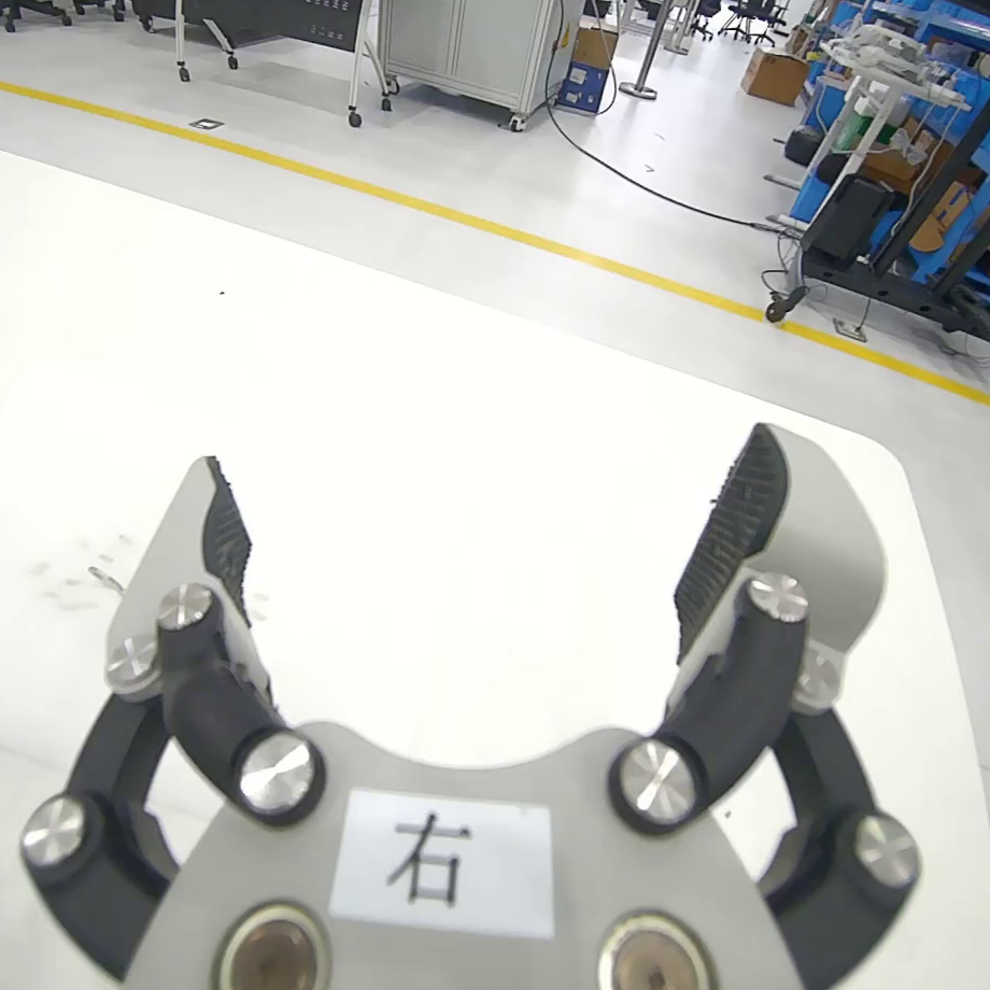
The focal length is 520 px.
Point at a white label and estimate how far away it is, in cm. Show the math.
Position in the image: (420, 861)
Endpoints: (339, 853), (552, 874)
Apparent size = √((552 − 339)² + (874 − 853)²) = 214 px
Real size ≈ 2.2 cm
Depth = focal length × real size ÷ apparent size = 520 × 2.2 ÷ 214 = 5.3 cm
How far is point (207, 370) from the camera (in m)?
0.352
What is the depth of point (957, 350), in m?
1.914
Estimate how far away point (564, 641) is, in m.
0.270
